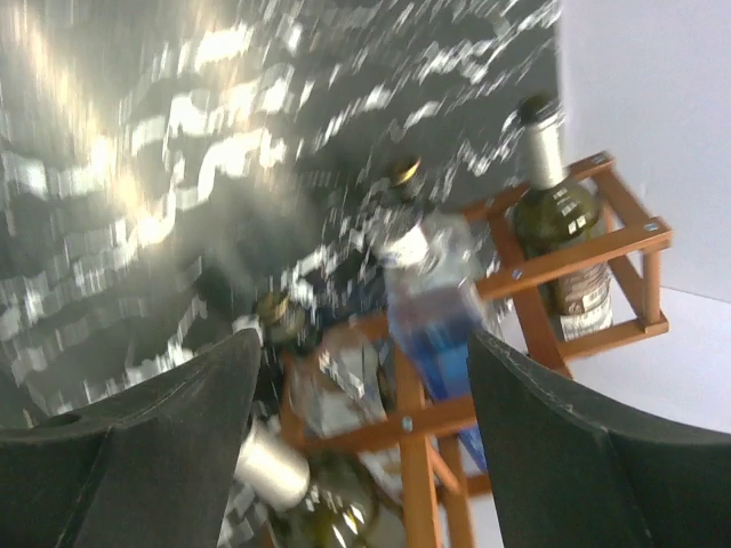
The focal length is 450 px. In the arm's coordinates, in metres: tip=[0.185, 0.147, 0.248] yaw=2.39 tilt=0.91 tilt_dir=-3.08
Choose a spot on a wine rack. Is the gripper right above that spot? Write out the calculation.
Wine rack: pixel (643, 233)
Spot straight below the gripper: (148, 242)
Offset right in the picture: about 0.290 m
Offset up in the picture: about 0.005 m
Picture right, in the arm's axes = (cos(yaw), sin(yaw)) = (cos(2.39), sin(2.39)) = (-0.731, 0.683)
Picture up, in the arm's axes = (-sin(yaw), cos(yaw)) = (-0.683, -0.731)
Move = offset right * picture right + offset up * picture up = 0.290 * (-0.731, 0.683) + 0.005 * (-0.683, -0.731) = (-0.215, 0.194) m
Goal = tip + move = (0.185, 0.147) + (-0.215, 0.194) = (-0.030, 0.341) m
Distance to move = sqrt((-0.215)^2 + 0.194^2) = 0.290 m
Lined up (within 0.02 m)? 0.290 >= 0.02, so no
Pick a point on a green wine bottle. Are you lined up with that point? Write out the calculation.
Green wine bottle: pixel (323, 497)
Spot straight below the gripper: (148, 242)
Offset right in the picture: about 0.035 m
Offset up in the picture: about -0.133 m
Picture right, in the arm's axes = (cos(yaw), sin(yaw)) = (cos(2.39), sin(2.39)) = (-0.731, 0.683)
Picture up, in the arm's axes = (-sin(yaw), cos(yaw)) = (-0.683, -0.731)
Move = offset right * picture right + offset up * picture up = 0.035 * (-0.731, 0.683) + (-0.133) * (-0.683, -0.731) = (0.065, 0.121) m
Goal = tip + move = (0.185, 0.147) + (0.065, 0.121) = (0.250, 0.268) m
Distance to move = sqrt(0.065^2 + 0.121^2) = 0.137 m
Lined up (within 0.02 m)? 0.137 >= 0.02, so no
